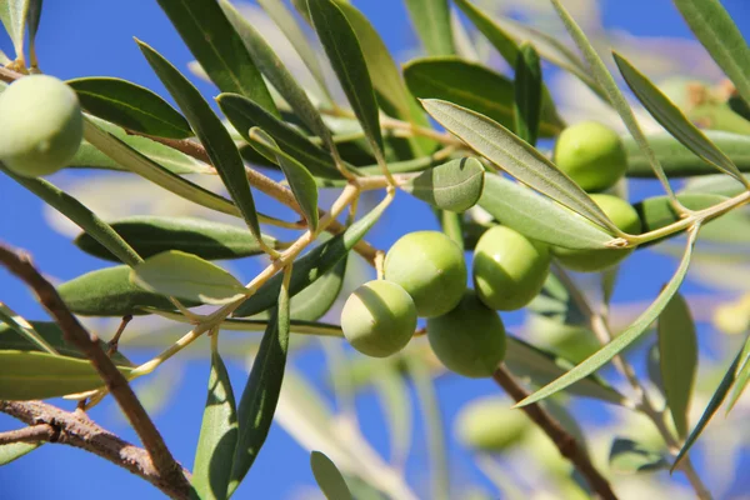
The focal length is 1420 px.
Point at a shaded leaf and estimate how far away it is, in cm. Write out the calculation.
Position in the image: (179, 238)
Opposite edges: (79, 235), (279, 245)
Size in the image = sqrt((279 - 79)**2 + (245 - 235)**2) = 200 px
Physical size ~ 4.6 cm
Depth = focal length * physical size / size in the image = 1420 * 4.6 / 200 = 32.7 cm
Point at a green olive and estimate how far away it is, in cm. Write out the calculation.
Position in the image: (468, 338)
Opposite edges: (454, 309), (489, 375)
Size in the image = sqrt((489 - 454)**2 + (375 - 309)**2) = 75 px
Physical size ~ 1.8 cm
Depth = focal length * physical size / size in the image = 1420 * 1.8 / 75 = 34.1 cm
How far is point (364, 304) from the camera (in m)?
0.295
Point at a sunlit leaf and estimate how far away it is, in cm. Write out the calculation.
Position in the image: (130, 106)
Opposite edges: (66, 81), (191, 131)
Size in the image = sqrt((191 - 66)**2 + (131 - 81)**2) = 135 px
Physical size ~ 2.8 cm
Depth = focal length * physical size / size in the image = 1420 * 2.8 / 135 = 29.5 cm
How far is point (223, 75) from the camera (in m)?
0.326
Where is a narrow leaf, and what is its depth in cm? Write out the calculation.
Position in the image: (261, 388)
Opposite edges: (231, 493), (289, 268)
Size in the image = sqrt((289 - 231)**2 + (493 - 268)**2) = 232 px
Physical size ~ 4.8 cm
Depth = focal length * physical size / size in the image = 1420 * 4.8 / 232 = 29.4 cm
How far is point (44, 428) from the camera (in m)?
0.292
